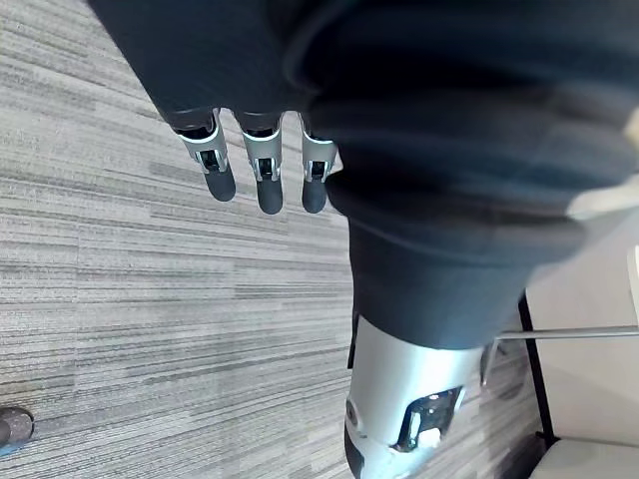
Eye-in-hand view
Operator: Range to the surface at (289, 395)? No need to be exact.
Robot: Around 68 centimetres.
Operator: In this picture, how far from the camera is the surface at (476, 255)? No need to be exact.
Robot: Around 6 centimetres.
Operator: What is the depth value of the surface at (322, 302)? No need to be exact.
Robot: Around 78 centimetres.
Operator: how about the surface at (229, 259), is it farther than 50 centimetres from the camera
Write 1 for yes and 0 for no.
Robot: 1
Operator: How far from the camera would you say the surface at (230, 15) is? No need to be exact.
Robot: Around 6 centimetres.
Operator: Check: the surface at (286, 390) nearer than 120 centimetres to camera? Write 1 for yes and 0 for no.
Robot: 1
